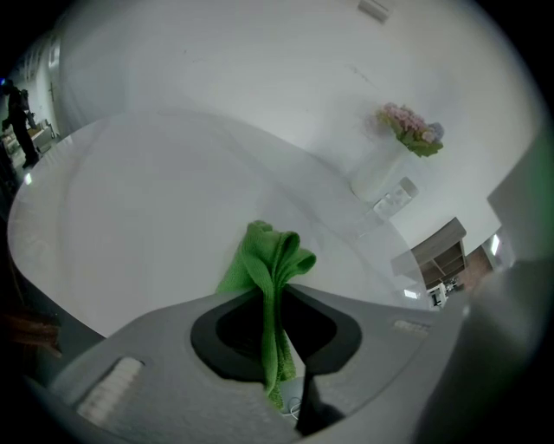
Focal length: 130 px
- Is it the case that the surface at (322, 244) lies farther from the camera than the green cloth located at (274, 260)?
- Yes.
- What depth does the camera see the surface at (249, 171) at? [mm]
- Approximately 222 mm.
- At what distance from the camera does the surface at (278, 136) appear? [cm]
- Approximately 41.0 cm.
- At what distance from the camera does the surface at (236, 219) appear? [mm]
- Approximately 156 mm.
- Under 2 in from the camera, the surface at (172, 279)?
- No.
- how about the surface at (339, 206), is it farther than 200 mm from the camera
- Yes.
